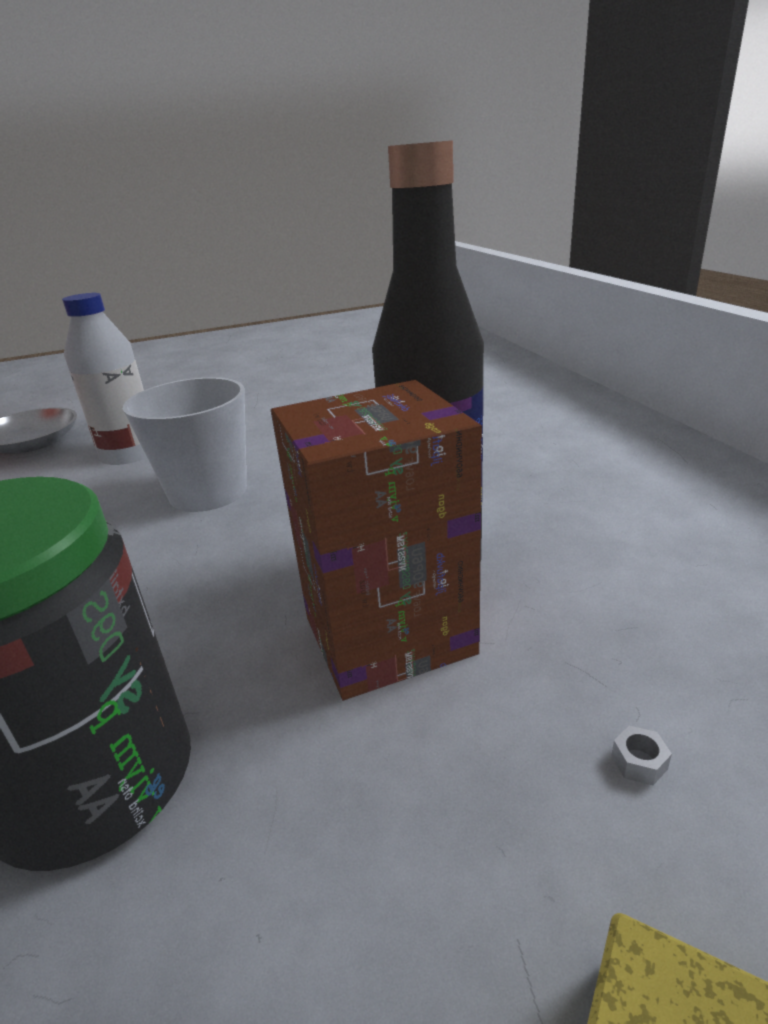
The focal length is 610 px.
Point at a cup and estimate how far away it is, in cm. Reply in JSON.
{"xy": [194, 442], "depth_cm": 43.5}
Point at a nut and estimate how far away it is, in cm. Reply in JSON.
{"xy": [635, 764], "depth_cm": 24.5}
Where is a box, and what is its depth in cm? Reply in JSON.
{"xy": [385, 530], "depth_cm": 26.0}
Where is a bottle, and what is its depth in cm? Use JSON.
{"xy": [102, 378], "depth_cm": 52.0}
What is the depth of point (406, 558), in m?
0.271
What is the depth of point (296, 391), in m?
0.701
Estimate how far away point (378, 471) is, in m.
0.245
